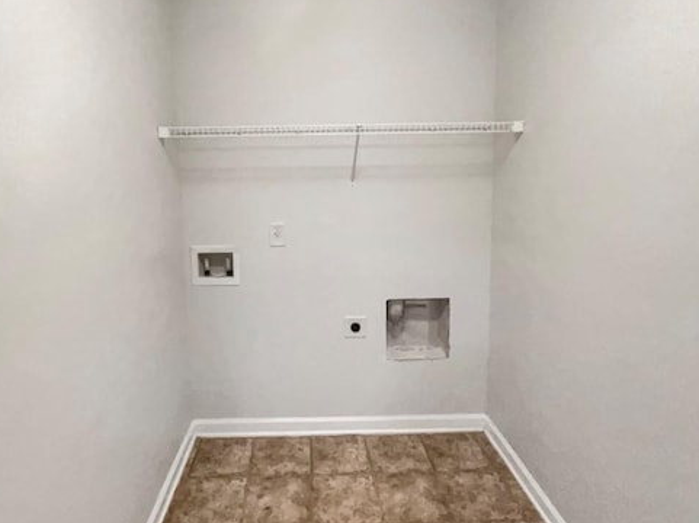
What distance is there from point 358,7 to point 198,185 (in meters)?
1.17

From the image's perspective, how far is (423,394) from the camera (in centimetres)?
275

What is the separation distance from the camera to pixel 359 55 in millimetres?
2512

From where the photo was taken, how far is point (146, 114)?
196 cm

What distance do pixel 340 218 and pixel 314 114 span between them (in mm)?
538

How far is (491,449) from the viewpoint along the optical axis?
2.57m

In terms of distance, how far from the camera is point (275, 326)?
8.58 feet

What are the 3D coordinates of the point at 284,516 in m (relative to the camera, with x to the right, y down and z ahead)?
(-0.28, 1.07, 1.97)

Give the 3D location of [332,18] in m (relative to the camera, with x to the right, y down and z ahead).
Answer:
(-0.10, -1.18, 2.48)

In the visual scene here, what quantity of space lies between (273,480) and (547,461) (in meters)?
1.20

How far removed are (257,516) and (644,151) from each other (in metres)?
1.89

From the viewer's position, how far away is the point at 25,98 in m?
1.04

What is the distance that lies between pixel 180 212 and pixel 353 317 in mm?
1067

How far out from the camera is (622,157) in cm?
157

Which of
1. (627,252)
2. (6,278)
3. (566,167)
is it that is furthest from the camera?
(566,167)

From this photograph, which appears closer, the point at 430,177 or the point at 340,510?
the point at 340,510

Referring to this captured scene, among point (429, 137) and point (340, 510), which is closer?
point (340, 510)

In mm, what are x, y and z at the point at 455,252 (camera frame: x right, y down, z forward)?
(555, -45, 2676)

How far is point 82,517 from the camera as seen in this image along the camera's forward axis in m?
1.23

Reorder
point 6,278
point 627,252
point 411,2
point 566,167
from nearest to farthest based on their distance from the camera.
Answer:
point 6,278 < point 627,252 < point 566,167 < point 411,2

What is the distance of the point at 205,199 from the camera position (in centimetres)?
251

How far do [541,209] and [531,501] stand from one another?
1250 mm

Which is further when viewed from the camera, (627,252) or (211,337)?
(211,337)
